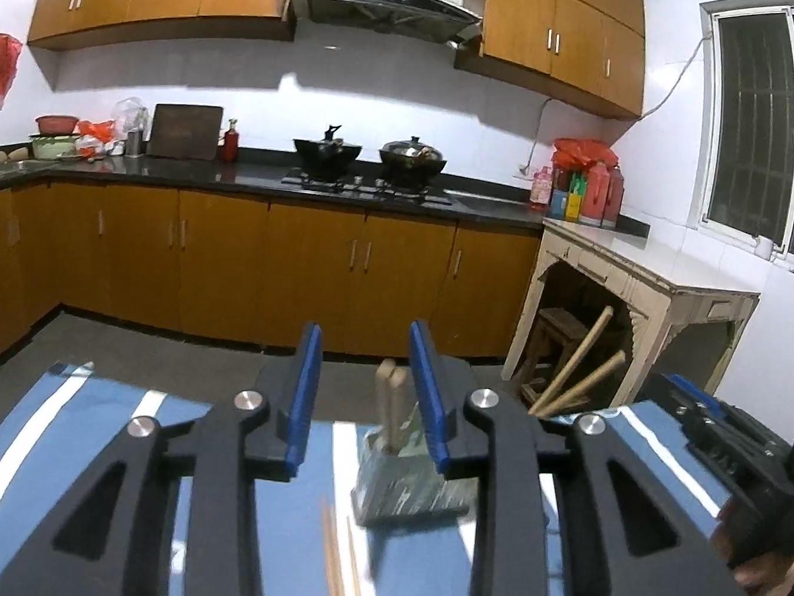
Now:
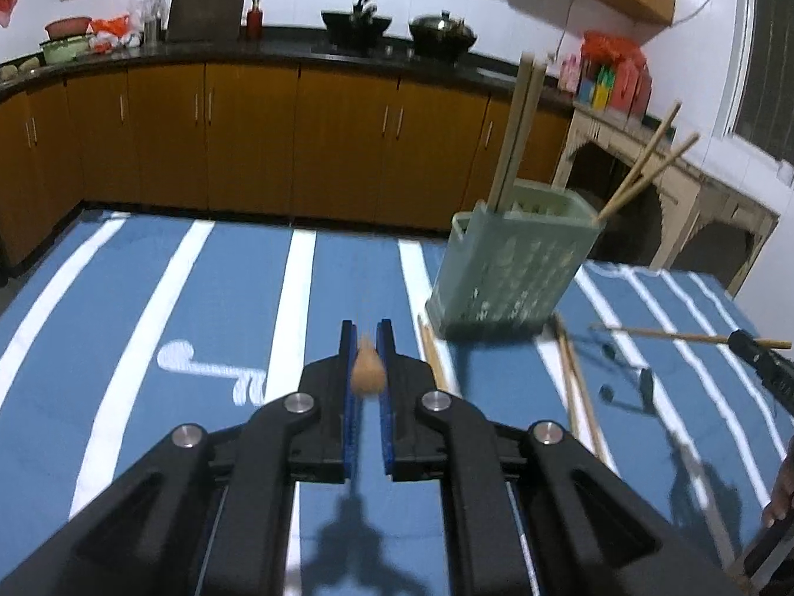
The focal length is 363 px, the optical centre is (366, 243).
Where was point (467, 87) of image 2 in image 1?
[434, 217]
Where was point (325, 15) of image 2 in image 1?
[297, 142]
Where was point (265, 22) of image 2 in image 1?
[241, 144]
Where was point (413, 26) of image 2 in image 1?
[383, 152]
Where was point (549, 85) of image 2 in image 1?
[521, 200]
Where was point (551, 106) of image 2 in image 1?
[521, 227]
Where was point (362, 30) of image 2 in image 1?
[332, 159]
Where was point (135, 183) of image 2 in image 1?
[111, 297]
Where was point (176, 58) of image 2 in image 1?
[152, 180]
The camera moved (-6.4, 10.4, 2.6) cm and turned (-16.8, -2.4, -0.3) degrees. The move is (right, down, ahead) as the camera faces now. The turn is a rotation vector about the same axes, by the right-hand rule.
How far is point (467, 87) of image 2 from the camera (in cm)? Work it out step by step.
Match in image 1: (434, 217)
Lens distortion: too large to triangulate
Estimated depth ≈ 128.6 cm
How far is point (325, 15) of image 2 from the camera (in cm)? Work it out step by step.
Match in image 1: (297, 142)
Lens distortion: too large to triangulate
Estimated depth ≈ 131.7 cm
